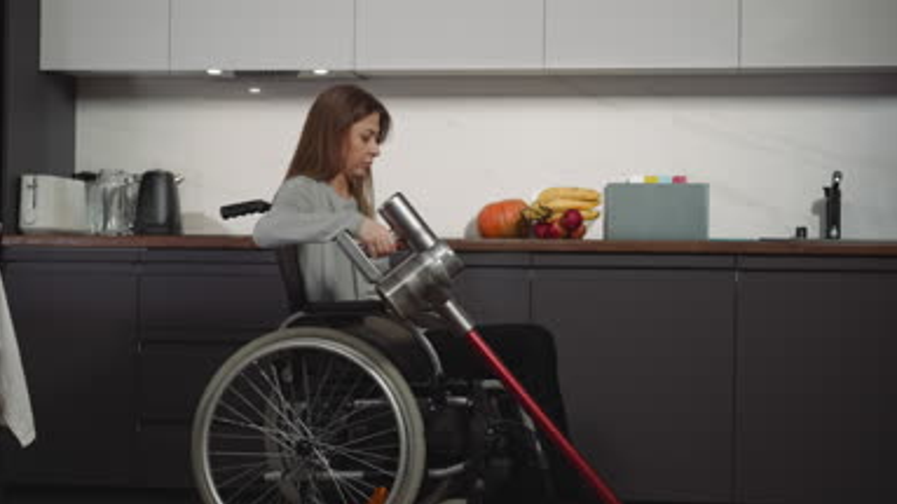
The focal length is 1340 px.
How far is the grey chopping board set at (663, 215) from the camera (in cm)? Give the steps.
Edge pixels: (603, 211), (709, 211)
Real size ~ 30.1 cm
Size in pixels = 709 - 603 = 106 px
Depth = focal length * real size / size in pixels = 1340 * 30.1 / 106 = 380.5 cm
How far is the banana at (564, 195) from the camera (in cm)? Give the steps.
Edge pixels: (537, 194), (600, 194)
Real size ~ 18.4 cm
Size in pixels = 600 - 537 = 63 px
Depth = focal length * real size / size in pixels = 1340 * 18.4 / 63 = 391.4 cm
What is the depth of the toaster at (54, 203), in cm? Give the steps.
Edge pixels: (18, 203), (88, 203)
Real size ~ 20.4 cm
Size in pixels = 88 - 18 = 70 px
Depth = focal length * real size / size in pixels = 1340 * 20.4 / 70 = 390.5 cm
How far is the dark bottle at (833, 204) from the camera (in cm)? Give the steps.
Edge pixels: (833, 171), (831, 239)
Real size ~ 19.9 cm
Size in pixels = sqrt((833 - 831)**2 + (239 - 171)**2) = 68 px
Depth = focal length * real size / size in pixels = 1340 * 19.9 / 68 = 392.1 cm
